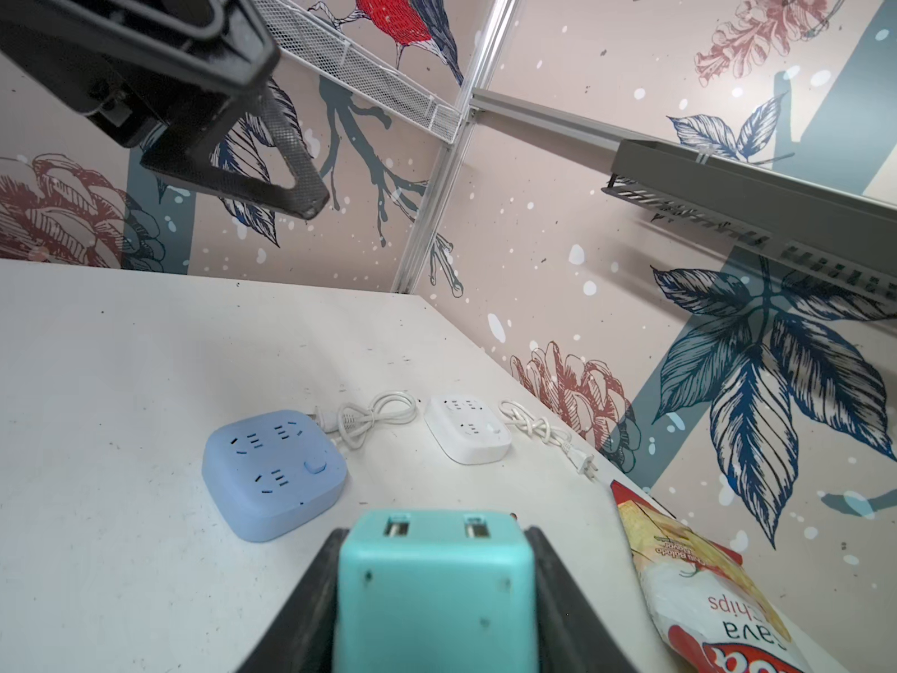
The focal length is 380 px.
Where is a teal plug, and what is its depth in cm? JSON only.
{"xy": [435, 573], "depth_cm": 7.3}
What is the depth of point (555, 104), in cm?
69.0
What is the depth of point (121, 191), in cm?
52.9
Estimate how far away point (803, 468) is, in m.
0.474
